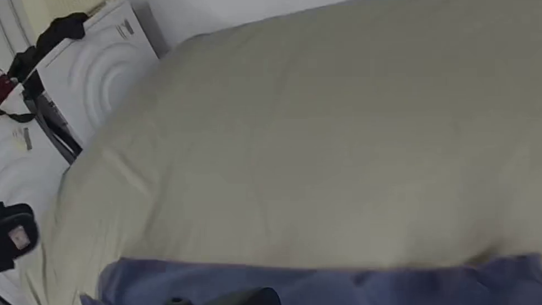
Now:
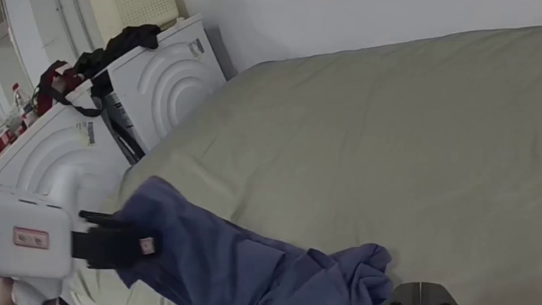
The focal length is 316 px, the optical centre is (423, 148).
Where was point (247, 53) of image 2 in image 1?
[179, 27]
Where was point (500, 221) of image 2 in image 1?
[407, 216]
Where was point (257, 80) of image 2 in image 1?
[184, 58]
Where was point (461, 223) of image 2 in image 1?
[364, 219]
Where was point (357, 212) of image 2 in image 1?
[259, 208]
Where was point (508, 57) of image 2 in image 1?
[440, 15]
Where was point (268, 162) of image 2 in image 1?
[182, 153]
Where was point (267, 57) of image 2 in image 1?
[198, 30]
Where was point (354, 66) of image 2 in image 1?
[279, 34]
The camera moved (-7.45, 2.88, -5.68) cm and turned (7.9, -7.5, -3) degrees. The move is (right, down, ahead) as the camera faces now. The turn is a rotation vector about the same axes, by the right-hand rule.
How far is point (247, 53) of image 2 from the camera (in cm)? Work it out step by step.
Match in image 1: (179, 27)
Lens distortion: too large to triangulate
Estimated depth ≈ 136.6 cm
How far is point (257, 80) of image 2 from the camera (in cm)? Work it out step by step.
Match in image 1: (184, 58)
Lens distortion: too large to triangulate
Estimated depth ≈ 106.9 cm
